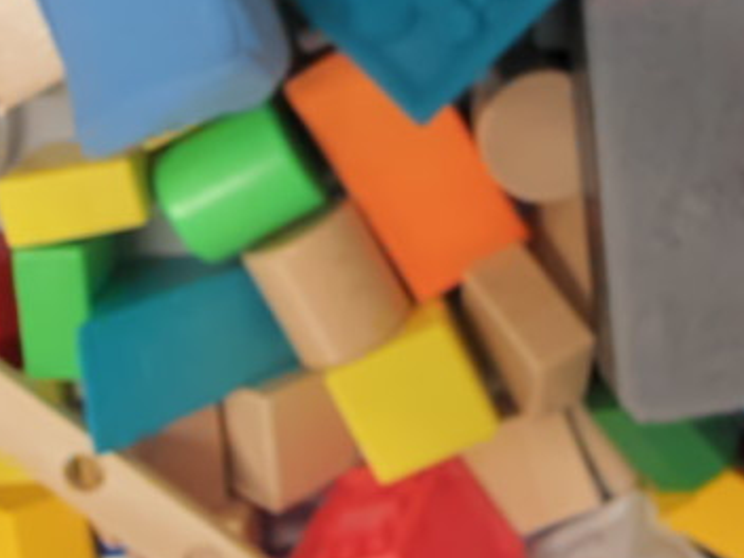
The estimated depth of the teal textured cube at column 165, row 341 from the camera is 35 cm.
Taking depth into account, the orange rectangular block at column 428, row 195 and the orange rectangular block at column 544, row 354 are 7 cm apart.
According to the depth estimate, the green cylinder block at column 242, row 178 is 34 cm from the camera.
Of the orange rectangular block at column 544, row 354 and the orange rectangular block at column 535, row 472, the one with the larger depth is the orange rectangular block at column 535, row 472.
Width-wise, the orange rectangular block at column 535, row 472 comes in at 4 cm.
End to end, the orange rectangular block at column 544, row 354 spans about 6 cm.
